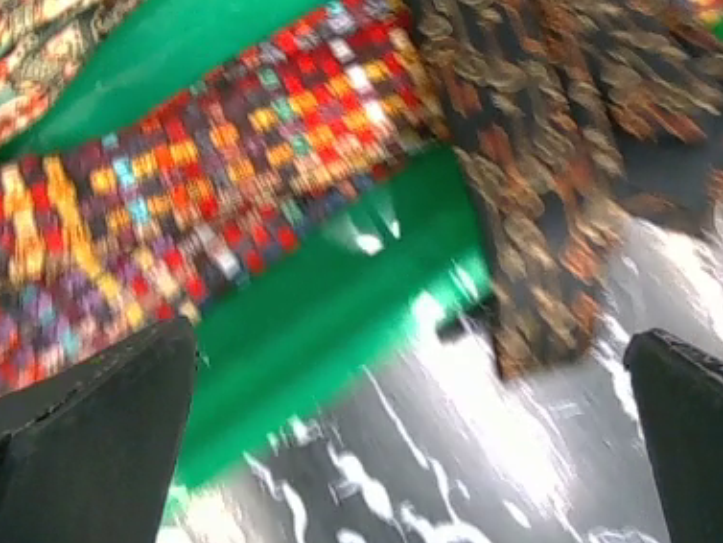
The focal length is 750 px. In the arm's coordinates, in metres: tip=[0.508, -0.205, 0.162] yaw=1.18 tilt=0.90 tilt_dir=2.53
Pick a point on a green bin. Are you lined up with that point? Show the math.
Green bin: pixel (392, 265)
Spot straight below the gripper: (325, 301)
Error right in the picture ≈ 0.025 m
Error up in the picture ≈ 0.013 m
Picture right, in the arm's axes = (cos(yaw), sin(yaw)) = (cos(1.18), sin(1.18)) = (0.381, 0.925)
Picture up, in the arm's axes = (-sin(yaw), cos(yaw)) = (-0.925, 0.381)
Move = error right × picture right + error up × picture up = 0.025 × (0.381, 0.925) + 0.013 × (-0.925, 0.381) = (-0.002, 0.028) m
Goal = tip + move = (0.508, -0.205) + (-0.002, 0.028) = (0.506, -0.177) m
Distance to move = √((-0.002)² + 0.028²) = 0.028 m
Lined up (within 0.02 m)? 0.028 ≥ 0.02, so no
